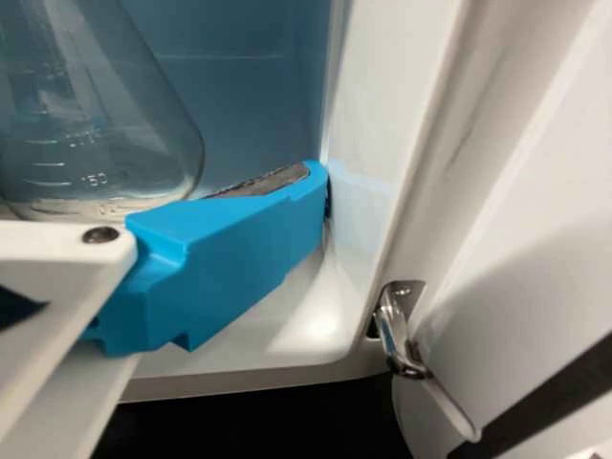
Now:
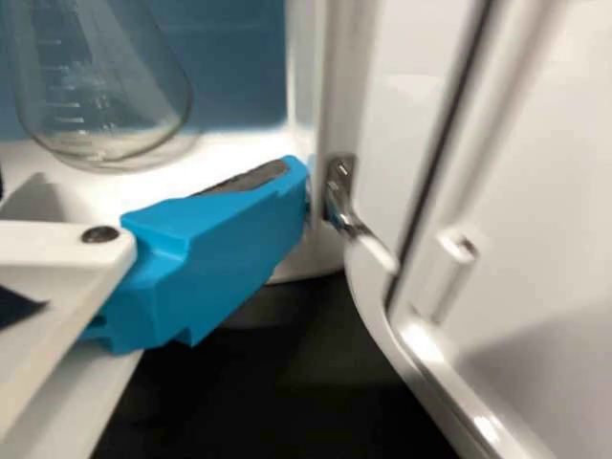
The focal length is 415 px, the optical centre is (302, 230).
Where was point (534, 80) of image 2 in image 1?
out of view
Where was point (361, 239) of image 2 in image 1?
[425, 382]
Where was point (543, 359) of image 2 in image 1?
out of view
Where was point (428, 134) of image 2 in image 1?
[569, 334]
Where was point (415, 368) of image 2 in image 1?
out of view
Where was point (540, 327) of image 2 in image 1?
out of view
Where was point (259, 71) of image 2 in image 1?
[280, 115]
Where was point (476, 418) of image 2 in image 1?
out of view
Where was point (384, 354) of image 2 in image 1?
out of view
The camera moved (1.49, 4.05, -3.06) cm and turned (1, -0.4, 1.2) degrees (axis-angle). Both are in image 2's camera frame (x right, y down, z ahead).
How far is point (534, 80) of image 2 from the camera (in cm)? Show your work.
In image 1: out of view, so can't triangulate
Estimated depth ≈ 7.8 cm
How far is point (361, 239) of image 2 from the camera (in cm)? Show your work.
In image 1: (425, 382)
Lens distortion: small
With the camera's turn undone = (425, 382) rotated by (-1, 0.4, -1.2) degrees = (432, 388)
Shift in y = 388 − 239 = 149 px
Pixels from centre = 388 − 230 = 158 px
Depth = (focal length × move down − pixels from centre × move ahead) ÷ shift = (415 × 4.05 − 158 × (-3.06)) ÷ 149 = (1680.75 − (-483.48)) ÷ 149 = 2164.23 ÷ 149 = 14.5 cm
